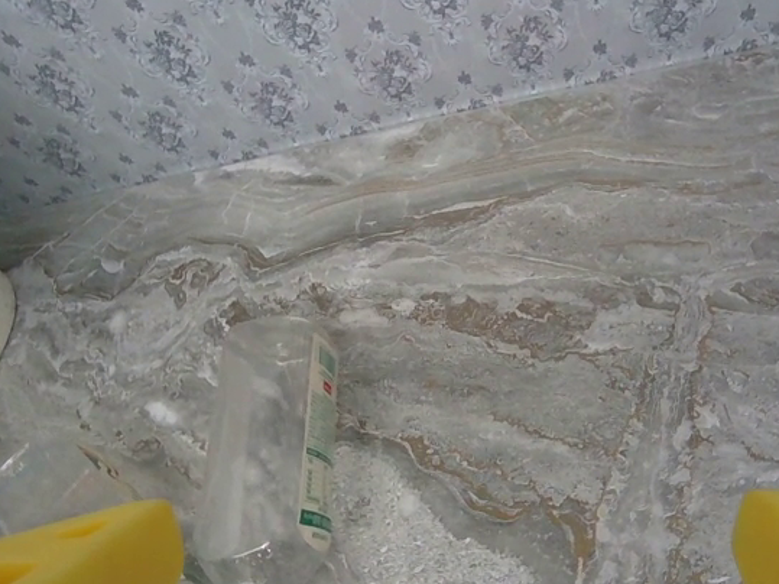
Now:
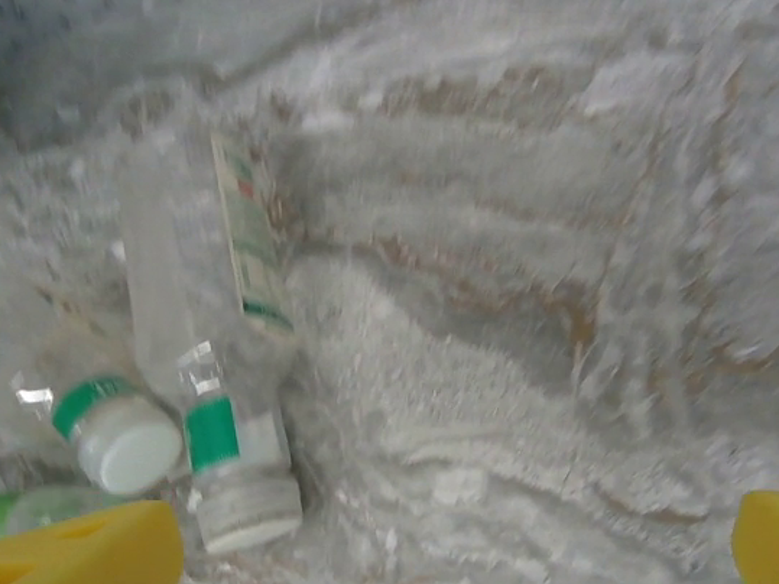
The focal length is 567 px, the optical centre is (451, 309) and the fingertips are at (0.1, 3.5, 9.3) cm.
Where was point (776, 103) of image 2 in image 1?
[737, 367]
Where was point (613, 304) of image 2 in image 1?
[609, 525]
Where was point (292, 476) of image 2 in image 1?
out of view
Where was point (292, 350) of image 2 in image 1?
[327, 546]
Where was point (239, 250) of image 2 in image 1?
[309, 456]
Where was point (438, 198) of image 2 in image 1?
[461, 407]
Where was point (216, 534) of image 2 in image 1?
out of view
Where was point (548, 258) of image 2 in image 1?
[555, 475]
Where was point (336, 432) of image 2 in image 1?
out of view
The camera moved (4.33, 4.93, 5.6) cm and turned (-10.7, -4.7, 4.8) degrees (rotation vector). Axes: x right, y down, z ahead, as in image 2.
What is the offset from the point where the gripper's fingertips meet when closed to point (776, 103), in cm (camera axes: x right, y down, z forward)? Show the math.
Same point in image 1: (737, 367)
Lens distortion: small
With the camera's turn undone = (737, 367) rotated by (10.7, 4.7, -4.8) degrees = (798, 234)
Shift in y = 234 - 103 = 131 px
Pixels from centre = 234 - 309 = -75 px
Depth = (focal length * move down - pixels from centre * move ahead) / shift = (567 * 4.93 - (-75) * 5.6) / 131 = (2795.31 - (-420)) / 131 = 3215.31 / 131 = 24.5 cm
Right of the camera: about 14.2 cm
Down from the camera: about -9.1 cm
From the fingertips = (right, down, depth) - fingertips = (14.2, -9.1, 24.5) - (0.1, 3.5, 9.3) = (14.1, -12.6, 15.2) cm
Would closing now pinch that exact spot? no
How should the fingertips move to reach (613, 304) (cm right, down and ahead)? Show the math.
Same point in image 1: (609, 525)
Lens distortion: small
With the camera's turn undone = (609, 525) rotated by (10.7, 4.7, -4.8) degrees = (664, 399)
Shift in y = 399 - 304 = 95 px
Pixels from centre = 399 - 309 = 90 px
Depth = (focal length * move down - pixels from centre * move ahead) / shift = (567 * 4.93 - 90 * 5.6) / 95 = (2795.31 - 504) / 95 = 2291.31 / 95 = 24.1 cm
Right of the camera = (x - centre x) * depth / focal length = (613 - 451) * 24.1 / 567 = 6.9 cm
Down from the camera = (y - centre y) * depth / focal length = (304 - 309) * 24.1 / 567 = -0.2 cm
From the fingertips = (right, down, depth) - fingertips = (6.9, -0.2, 24.1) - (0.1, 3.5, 9.3) = (6.8, -3.7, 14.8) cm
Would closing now pinch that exact spot? no
